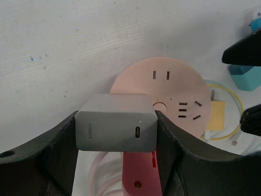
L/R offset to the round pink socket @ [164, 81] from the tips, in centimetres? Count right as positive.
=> +4.1
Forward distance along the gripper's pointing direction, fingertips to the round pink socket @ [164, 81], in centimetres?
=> 3.6
